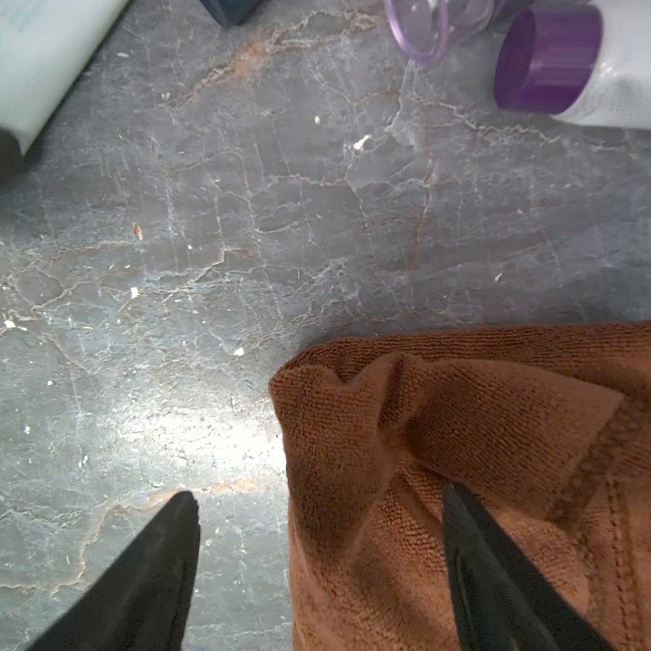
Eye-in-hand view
The separation between the fingertips and the purple-capped tube near (x=649, y=66) measures 15 cm.
The in-plane displacement between the gripper axis and the brown cloth near (x=537, y=407) amounts to 7 cm to the right and 2 cm up.
